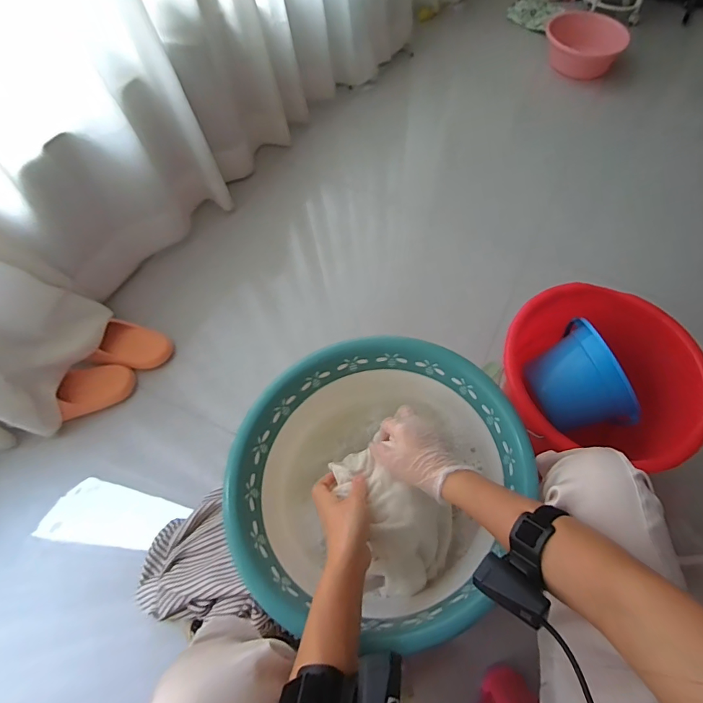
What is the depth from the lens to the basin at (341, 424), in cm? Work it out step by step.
Edges: (382, 335), (382, 651)
Actual span parallel to the image plane ≈ 42.8 cm
Apparent span = 651 - 335 = 316 px
Focal length ≈ 420 px
Distance = focal length × actual span / apparent span = 420 × 42.8 / 316 = 56.9 cm
